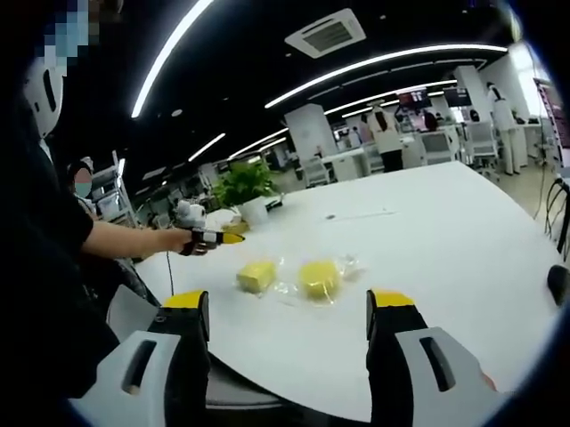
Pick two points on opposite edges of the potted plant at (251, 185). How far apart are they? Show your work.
Real span ~ 26.3 cm
Opposite edges: (237, 207), (266, 165)
Span in the image = sqrt((266 - 237)**2 + (207 - 165)**2) = 51 px
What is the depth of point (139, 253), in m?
0.368
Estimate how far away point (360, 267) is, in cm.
37.1
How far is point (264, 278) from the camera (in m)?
0.425
